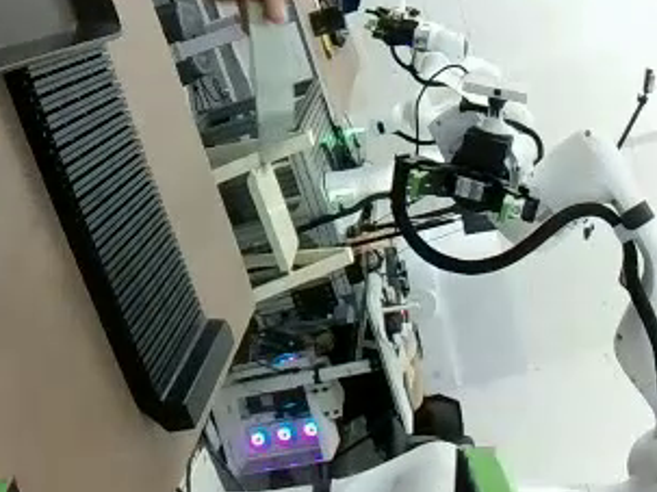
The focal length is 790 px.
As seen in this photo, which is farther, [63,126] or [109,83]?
[109,83]

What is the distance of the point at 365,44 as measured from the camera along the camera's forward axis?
12.101ft

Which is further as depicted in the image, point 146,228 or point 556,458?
point 556,458

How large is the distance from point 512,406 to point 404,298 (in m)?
2.012

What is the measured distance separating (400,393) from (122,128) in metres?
2.285

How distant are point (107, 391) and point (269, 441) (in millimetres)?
2376

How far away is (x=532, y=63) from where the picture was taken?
13.978ft

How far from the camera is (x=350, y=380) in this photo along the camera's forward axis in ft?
11.228

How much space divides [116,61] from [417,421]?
8.997 ft

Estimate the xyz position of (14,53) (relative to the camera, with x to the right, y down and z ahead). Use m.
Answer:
(-0.201, -0.127, 0.470)

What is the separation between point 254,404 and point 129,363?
241.7 centimetres

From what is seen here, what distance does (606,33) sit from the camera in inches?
163.32

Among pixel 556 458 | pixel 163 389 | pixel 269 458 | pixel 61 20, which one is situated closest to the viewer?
pixel 61 20

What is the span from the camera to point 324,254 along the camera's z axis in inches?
92.19

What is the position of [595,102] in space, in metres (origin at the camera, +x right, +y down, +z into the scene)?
(1.545, -0.812, 4.310)

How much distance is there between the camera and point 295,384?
297.2 cm

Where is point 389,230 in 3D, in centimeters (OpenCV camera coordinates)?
(21.4, -5.3, 274.8)

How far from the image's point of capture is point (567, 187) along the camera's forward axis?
3.086ft

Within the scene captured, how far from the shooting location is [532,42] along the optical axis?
4.207 m

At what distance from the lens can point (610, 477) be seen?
378.6cm

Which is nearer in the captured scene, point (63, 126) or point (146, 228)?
point (63, 126)

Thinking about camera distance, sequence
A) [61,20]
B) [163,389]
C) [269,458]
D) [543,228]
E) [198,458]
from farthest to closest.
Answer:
1. [269,458]
2. [198,458]
3. [543,228]
4. [163,389]
5. [61,20]

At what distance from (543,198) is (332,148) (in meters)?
1.937
